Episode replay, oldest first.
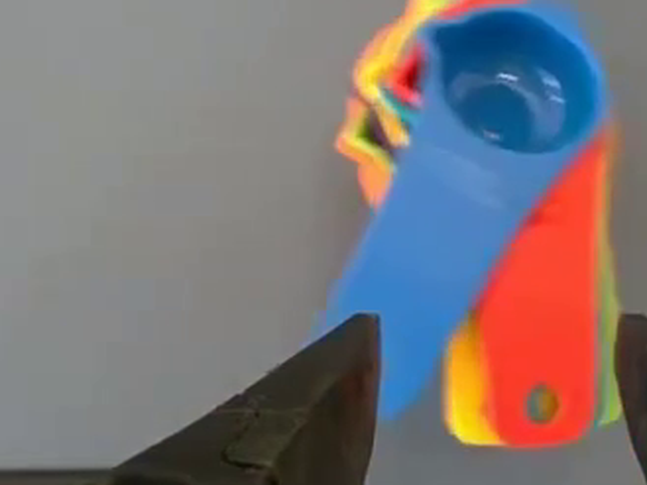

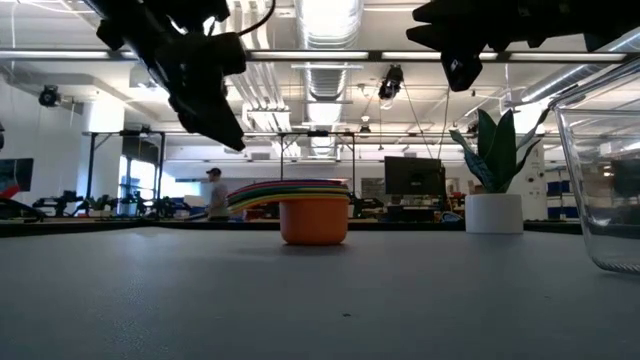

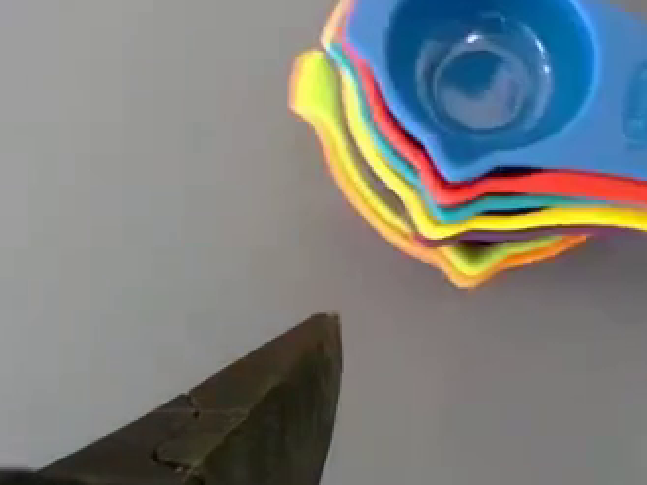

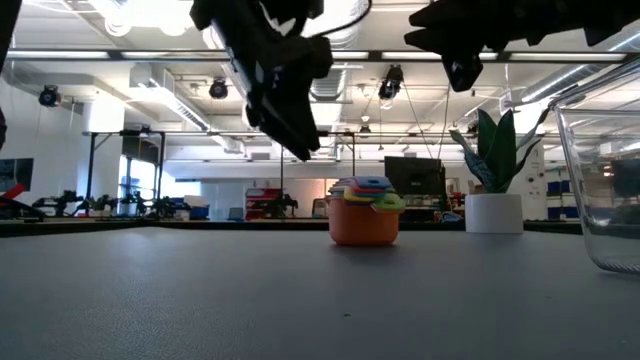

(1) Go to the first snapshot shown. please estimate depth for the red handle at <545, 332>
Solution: 15.7 cm
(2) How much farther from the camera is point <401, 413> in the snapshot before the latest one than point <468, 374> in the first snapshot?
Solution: 3.4 cm
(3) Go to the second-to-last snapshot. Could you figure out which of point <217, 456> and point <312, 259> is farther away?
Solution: point <312, 259>
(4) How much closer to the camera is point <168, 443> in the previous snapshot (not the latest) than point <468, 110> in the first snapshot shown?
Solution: 12.0 cm
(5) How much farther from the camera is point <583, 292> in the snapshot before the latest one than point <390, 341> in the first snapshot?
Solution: 3.2 cm
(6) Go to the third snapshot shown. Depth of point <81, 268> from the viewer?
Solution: 21.5 cm
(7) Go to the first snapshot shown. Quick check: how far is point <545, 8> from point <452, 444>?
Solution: 14.3 cm
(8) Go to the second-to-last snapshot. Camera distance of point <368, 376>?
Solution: 19.9 cm
